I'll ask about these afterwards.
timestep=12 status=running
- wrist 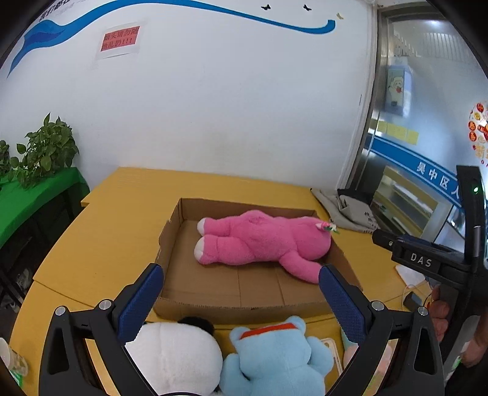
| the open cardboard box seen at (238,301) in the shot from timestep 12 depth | 0.367 m |
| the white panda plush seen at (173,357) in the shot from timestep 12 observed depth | 0.164 m |
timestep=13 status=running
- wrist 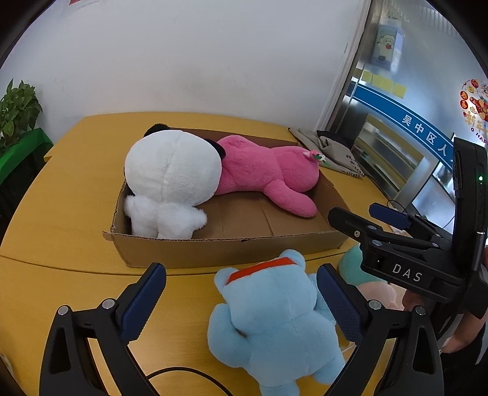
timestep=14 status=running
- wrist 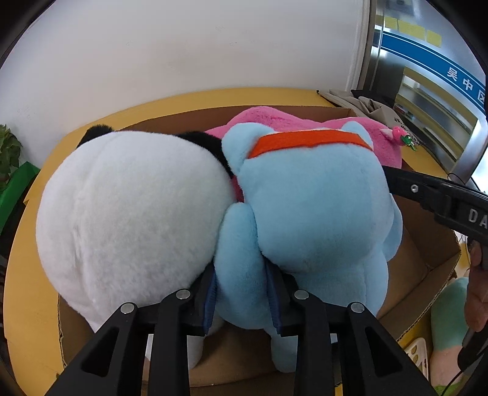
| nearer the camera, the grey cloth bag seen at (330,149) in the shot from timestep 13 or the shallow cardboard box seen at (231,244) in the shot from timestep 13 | The shallow cardboard box |
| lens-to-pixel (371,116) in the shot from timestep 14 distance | 0.435 m |
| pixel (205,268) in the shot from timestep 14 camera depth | 0.088 m |
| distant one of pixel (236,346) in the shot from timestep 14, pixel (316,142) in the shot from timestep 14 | Pixel (236,346) in the shot from timestep 14 |
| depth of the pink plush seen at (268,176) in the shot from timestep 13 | 0.391 m |
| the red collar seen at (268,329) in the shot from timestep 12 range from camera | 0.251 m |
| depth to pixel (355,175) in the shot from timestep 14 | 0.075 m |
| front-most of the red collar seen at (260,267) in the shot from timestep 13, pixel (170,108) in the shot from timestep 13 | The red collar seen at (260,267) in the shot from timestep 13 |
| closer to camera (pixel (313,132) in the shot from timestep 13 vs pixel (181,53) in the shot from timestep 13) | Pixel (181,53) in the shot from timestep 13 |
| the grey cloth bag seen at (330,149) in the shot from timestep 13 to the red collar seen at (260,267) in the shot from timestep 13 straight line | 0.672 m |
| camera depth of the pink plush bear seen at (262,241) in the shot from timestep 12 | 0.425 m |
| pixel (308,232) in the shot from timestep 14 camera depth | 0.076 m |
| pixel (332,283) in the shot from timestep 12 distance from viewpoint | 0.095 m |
